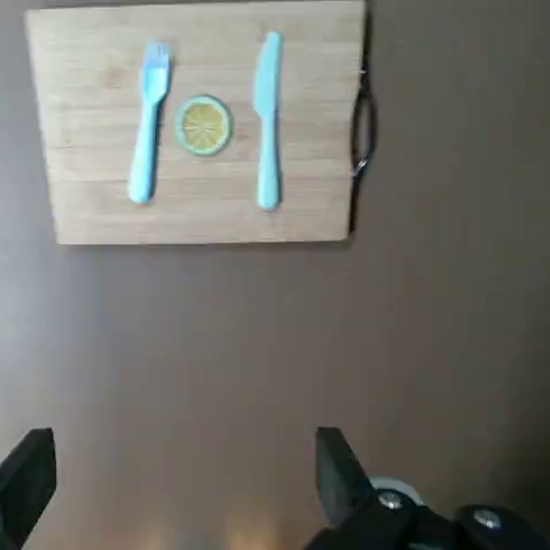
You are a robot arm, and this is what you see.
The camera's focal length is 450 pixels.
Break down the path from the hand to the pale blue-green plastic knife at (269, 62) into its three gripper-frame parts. Shift 65 mm right, 237 mm up and 324 mm forward.
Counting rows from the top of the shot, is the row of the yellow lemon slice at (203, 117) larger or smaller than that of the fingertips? The row number is smaller for the yellow lemon slice at (203, 117).
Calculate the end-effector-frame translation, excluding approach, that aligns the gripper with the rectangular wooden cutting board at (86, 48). That's 123 mm left and 252 mm up.
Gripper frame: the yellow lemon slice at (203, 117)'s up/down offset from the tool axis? About 185 mm up.
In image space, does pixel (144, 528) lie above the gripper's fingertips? No.
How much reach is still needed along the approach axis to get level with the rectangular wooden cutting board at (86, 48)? 326 mm from the fingertips.
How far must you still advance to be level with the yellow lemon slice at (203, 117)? About 334 mm along the axis.
